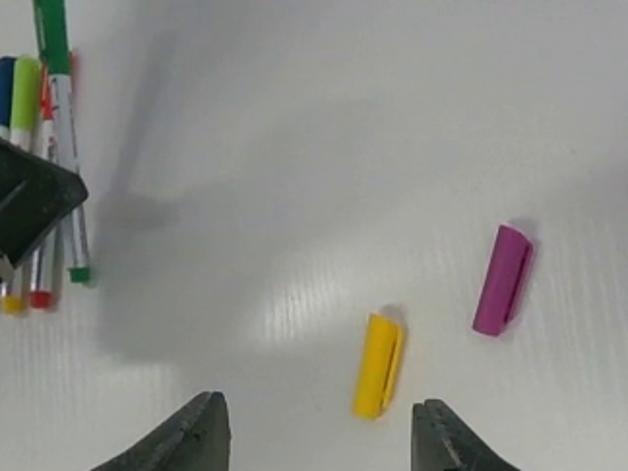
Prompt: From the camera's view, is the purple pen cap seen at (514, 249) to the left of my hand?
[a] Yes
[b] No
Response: b

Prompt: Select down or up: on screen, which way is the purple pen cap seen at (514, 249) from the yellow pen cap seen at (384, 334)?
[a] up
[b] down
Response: a

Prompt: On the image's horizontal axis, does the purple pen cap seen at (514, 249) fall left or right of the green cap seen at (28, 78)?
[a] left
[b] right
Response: b

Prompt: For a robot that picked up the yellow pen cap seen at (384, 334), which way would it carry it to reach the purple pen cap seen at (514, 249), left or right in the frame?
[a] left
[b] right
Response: b

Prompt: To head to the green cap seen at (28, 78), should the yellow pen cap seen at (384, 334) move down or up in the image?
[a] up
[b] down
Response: a

